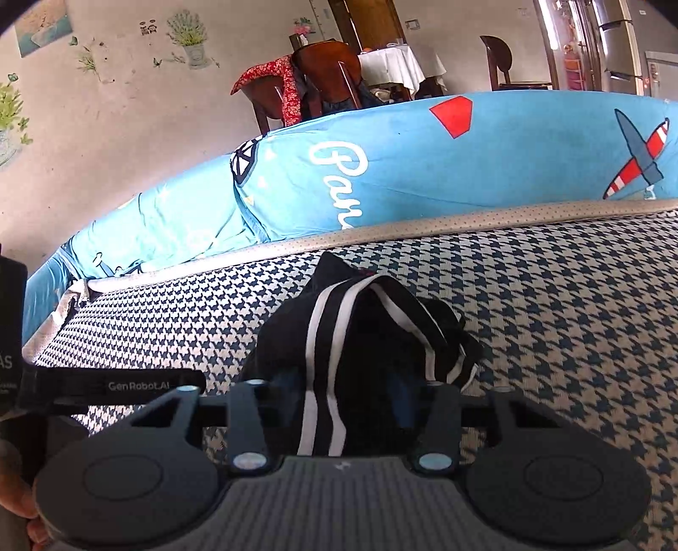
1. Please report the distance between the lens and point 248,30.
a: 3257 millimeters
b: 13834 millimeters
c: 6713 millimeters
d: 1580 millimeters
d
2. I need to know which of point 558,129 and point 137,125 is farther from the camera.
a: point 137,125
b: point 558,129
a
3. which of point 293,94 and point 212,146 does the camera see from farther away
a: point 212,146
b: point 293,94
a
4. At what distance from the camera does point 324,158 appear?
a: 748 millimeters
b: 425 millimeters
b
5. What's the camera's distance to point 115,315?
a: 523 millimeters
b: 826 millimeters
a
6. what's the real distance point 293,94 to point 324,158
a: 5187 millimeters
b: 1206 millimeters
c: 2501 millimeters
b
